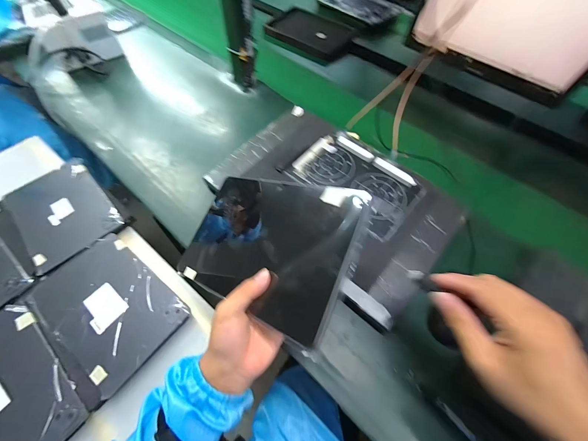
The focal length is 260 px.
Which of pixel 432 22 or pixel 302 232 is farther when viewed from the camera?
pixel 432 22

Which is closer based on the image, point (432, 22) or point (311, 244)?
point (311, 244)

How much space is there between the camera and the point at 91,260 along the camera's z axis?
0.503 metres

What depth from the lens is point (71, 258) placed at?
1.675 ft

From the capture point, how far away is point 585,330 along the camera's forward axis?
34.0 centimetres

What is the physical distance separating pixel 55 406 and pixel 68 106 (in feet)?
2.000

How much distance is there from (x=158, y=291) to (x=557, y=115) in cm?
103.1

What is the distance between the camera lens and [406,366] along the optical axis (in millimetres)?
342

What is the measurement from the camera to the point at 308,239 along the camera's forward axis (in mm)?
287

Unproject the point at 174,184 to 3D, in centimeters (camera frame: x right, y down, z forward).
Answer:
(-22.7, -6.9, 49.1)

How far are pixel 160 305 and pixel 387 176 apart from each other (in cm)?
46.8

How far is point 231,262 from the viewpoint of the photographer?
33.5 centimetres

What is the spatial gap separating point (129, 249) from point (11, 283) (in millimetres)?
200

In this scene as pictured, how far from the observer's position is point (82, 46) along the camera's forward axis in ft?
2.053

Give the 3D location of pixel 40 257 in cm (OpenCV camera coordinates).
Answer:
(-50.0, 7.3, 50.7)

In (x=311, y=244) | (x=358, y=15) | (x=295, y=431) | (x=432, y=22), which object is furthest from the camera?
(x=358, y=15)

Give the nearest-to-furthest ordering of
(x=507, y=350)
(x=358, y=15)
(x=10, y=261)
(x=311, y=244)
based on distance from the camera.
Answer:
(x=507, y=350) → (x=311, y=244) → (x=10, y=261) → (x=358, y=15)

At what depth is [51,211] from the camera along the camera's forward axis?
556 millimetres

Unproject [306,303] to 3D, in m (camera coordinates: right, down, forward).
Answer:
(0.012, 0.082, 0.255)

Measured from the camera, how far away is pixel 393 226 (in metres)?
0.411

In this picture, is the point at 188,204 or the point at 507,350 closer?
the point at 507,350

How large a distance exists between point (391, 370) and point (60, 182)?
2.500ft

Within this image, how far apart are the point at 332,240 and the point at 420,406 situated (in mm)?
249
